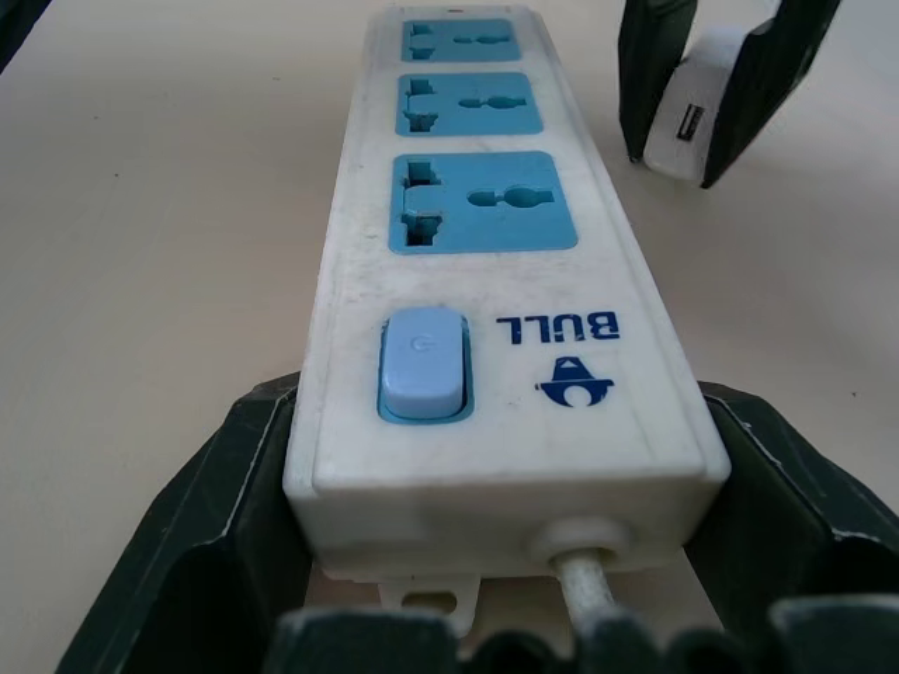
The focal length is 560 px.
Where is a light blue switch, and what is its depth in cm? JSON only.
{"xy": [423, 361], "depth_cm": 6.9}
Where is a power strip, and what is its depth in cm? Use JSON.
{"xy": [503, 417], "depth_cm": 6.8}
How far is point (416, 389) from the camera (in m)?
0.066
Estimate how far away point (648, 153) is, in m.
0.182
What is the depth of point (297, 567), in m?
0.069
